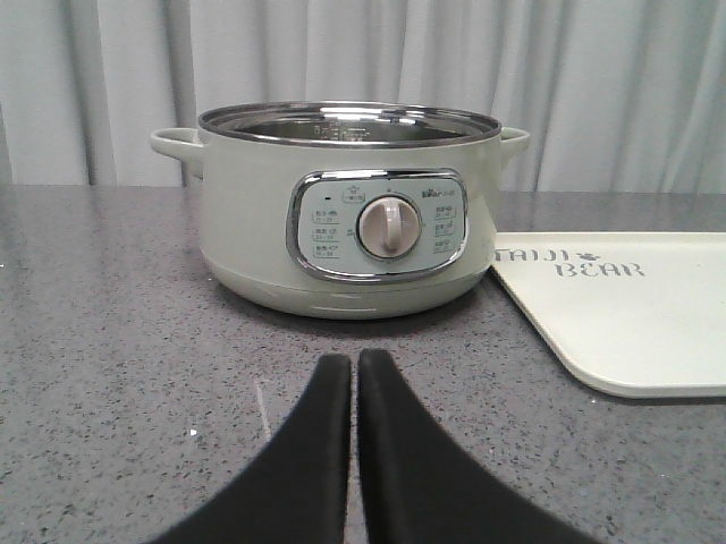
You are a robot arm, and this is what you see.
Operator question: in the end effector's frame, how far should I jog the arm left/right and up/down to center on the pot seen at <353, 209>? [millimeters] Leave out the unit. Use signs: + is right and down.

(6, 34)

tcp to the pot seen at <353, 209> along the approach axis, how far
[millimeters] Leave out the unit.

234

